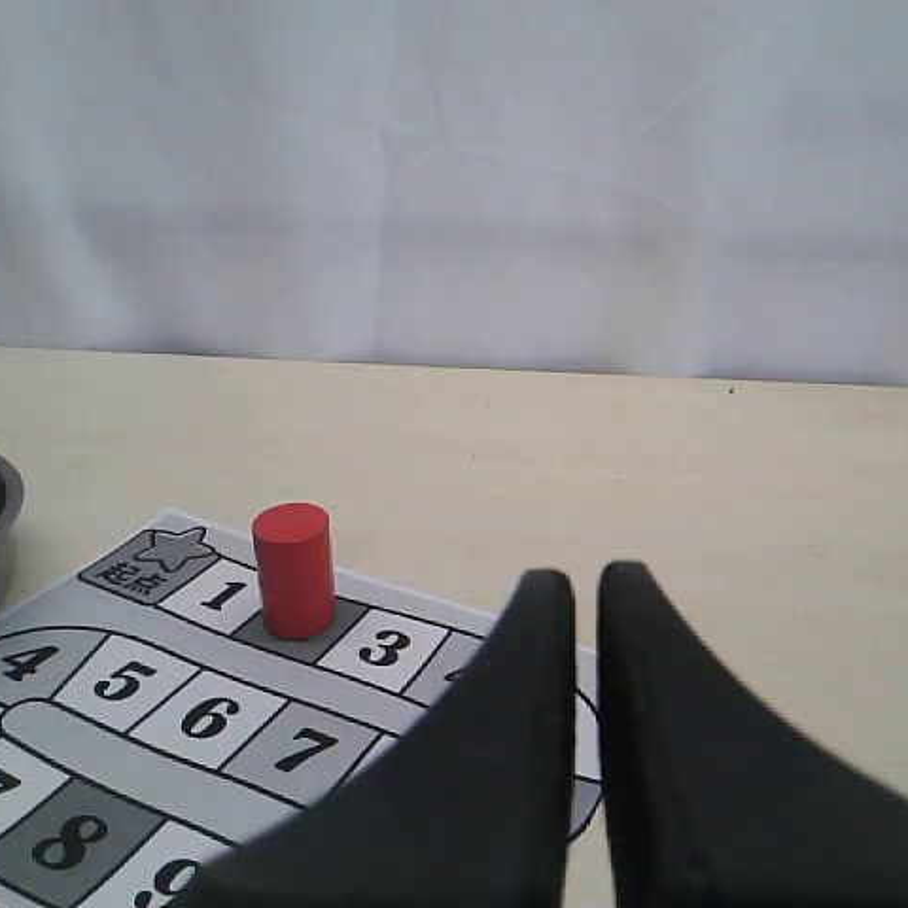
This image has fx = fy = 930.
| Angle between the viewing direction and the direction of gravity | 61 degrees |
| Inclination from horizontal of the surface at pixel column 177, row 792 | 1 degree |
